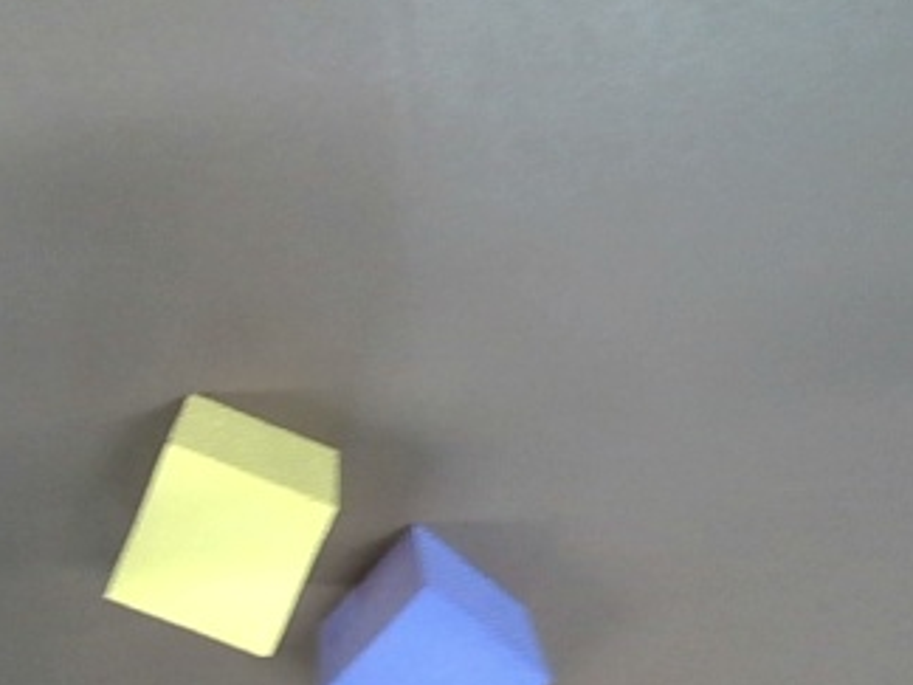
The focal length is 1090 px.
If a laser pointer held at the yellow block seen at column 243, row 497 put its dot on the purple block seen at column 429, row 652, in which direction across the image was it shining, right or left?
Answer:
Right.
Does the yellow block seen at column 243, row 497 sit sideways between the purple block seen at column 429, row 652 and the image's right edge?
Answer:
No.
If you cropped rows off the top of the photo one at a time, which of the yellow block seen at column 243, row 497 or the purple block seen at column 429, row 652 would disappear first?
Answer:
The yellow block.
